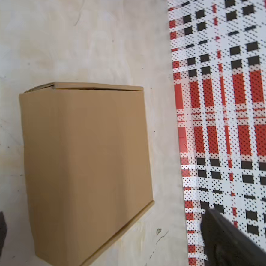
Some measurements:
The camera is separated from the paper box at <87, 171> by 185 mm.
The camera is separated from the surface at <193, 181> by 608 mm.
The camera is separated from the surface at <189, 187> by 613 mm.
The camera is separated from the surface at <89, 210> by 187 mm.
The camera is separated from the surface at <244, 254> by 82 mm.
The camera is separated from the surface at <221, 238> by 93 mm.
